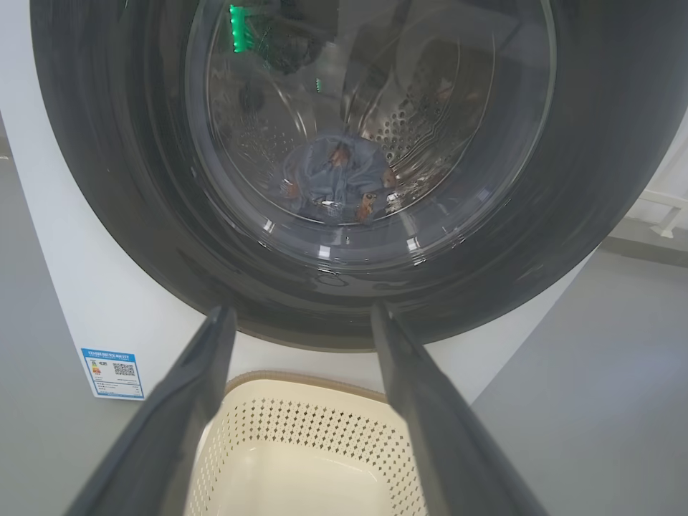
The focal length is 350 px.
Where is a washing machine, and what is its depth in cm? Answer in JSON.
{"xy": [92, 302], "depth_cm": 38.9}
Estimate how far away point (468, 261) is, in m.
0.354
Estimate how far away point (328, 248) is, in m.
0.389
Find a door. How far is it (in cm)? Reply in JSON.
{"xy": [105, 178], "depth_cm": 27.4}
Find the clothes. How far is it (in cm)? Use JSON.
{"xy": [336, 178], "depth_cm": 40.7}
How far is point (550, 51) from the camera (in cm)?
25.9
